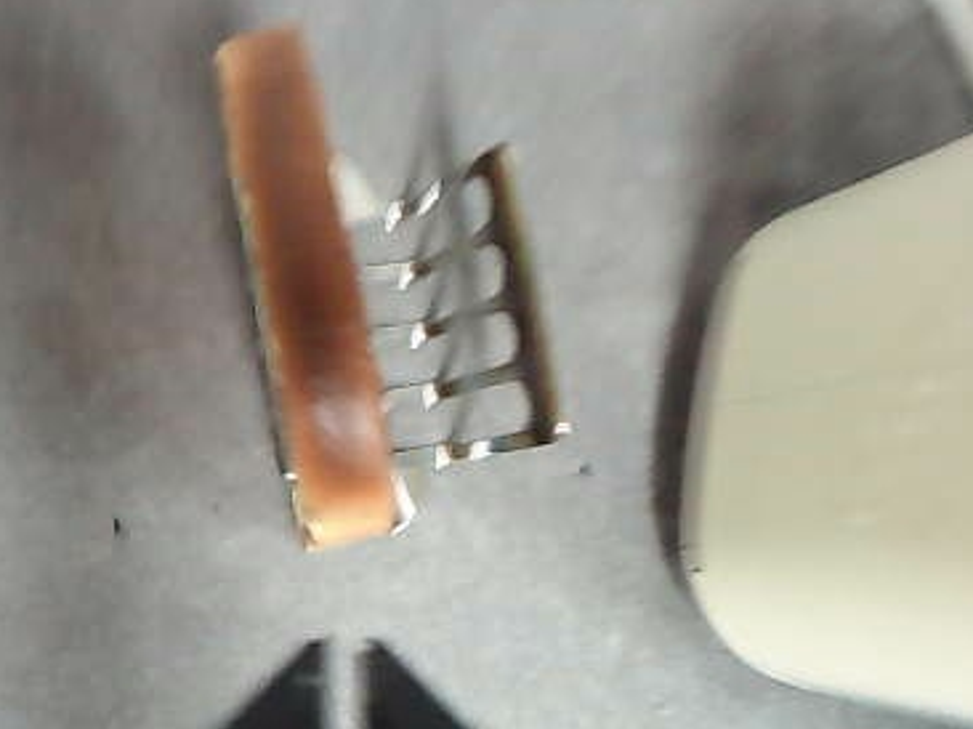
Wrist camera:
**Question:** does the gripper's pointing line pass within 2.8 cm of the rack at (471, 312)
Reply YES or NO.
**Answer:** NO.

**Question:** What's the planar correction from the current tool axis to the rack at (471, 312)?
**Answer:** It's 4.0 cm to the right and 2.5 cm down.

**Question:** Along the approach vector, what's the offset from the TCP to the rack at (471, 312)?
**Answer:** 25.2 cm ahead.

